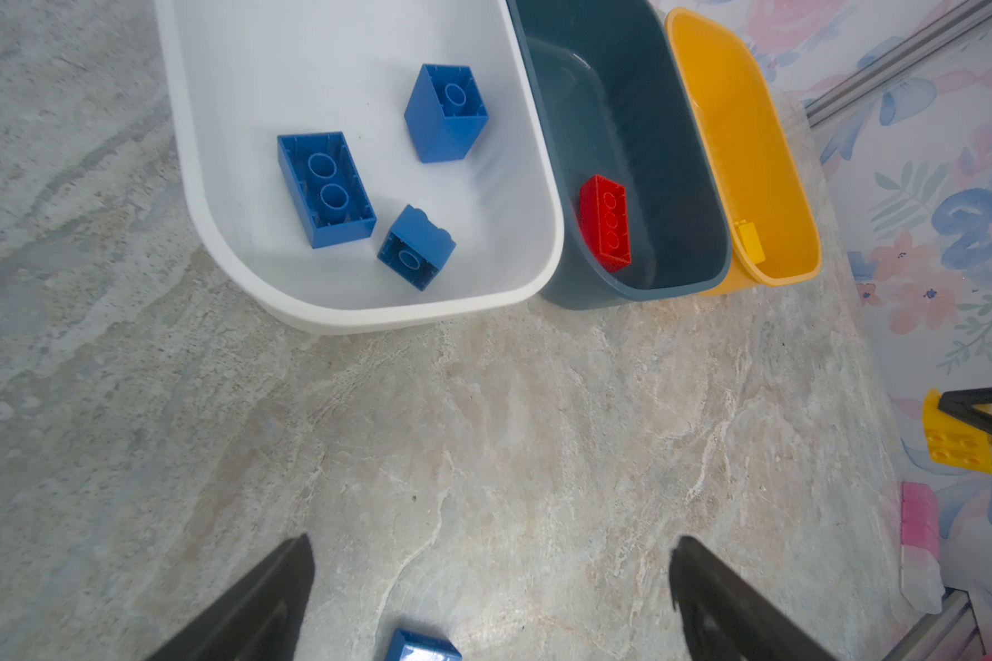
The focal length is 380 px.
Which direction, right or left, is a sideways-moving arm going if it passes over the red lego seen at (605, 210) before the blue brick seen at (419, 244)?
Answer: left
If a radar at the camera scanned the scene, which of the blue brick seen at (419, 244) or the red lego seen at (605, 210) would give the longer echo delay?
Answer: the red lego
Pushing it toward the image centre, which direction does the blue lego seen at (333, 207) go: right or left?
Answer: right
Suppose the blue lego seen at (333, 207) gets carried past the red lego seen at (605, 210) to its far side. Would it go right or left across the image?
Answer: right
If the true camera distance of the red lego seen at (605, 210) were mistakenly recorded as the distance of the blue lego seen at (333, 207), would the recorded value for the blue lego seen at (333, 207) be too high or too low?
Answer: too high
